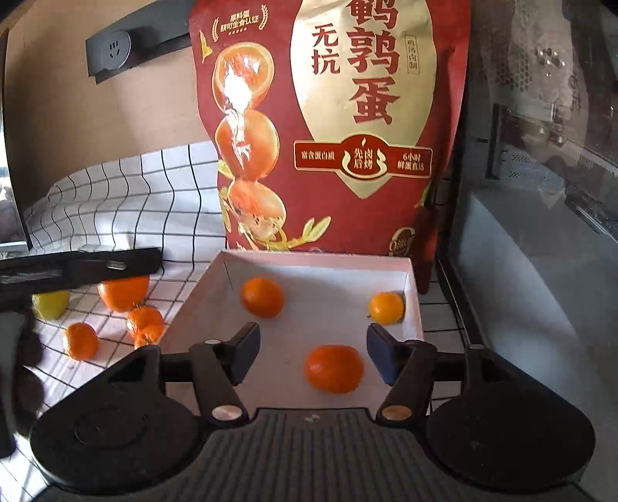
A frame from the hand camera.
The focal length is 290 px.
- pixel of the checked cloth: (116, 200)
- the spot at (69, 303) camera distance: 332 millimetres.
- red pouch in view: Yes.
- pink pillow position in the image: Not found.
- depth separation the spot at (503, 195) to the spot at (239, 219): 81 millimetres.
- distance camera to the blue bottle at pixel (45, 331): Blue bottle not visible.
